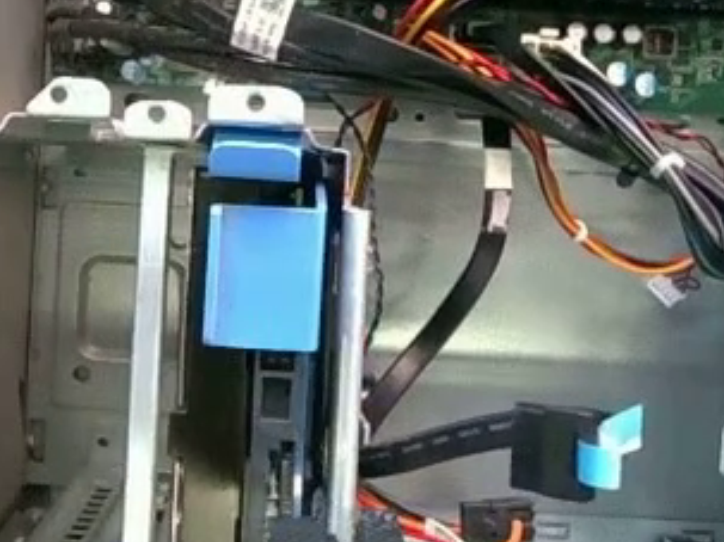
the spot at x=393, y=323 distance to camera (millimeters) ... 335
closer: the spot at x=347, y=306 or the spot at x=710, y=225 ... spot at x=347, y=306
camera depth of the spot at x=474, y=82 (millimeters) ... 244
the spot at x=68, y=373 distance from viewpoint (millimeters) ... 325
